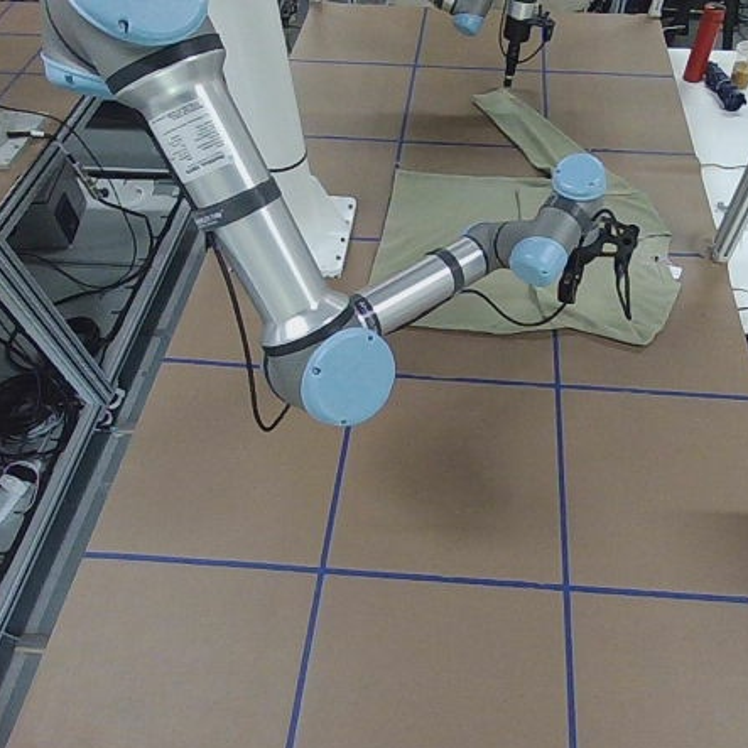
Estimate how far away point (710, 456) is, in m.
1.144
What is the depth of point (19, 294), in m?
1.676
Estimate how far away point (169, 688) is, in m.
0.917
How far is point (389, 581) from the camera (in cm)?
100.9
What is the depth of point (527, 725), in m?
0.892
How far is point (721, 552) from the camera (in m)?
1.036
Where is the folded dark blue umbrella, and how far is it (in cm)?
(718, 80), 202.3 cm
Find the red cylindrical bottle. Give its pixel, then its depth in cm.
(706, 37), 196.4 cm
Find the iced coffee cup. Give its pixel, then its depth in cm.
(745, 61), 203.7 cm
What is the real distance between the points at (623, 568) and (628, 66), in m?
1.638
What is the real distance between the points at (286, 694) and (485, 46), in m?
1.929
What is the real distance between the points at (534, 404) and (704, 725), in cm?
58.8
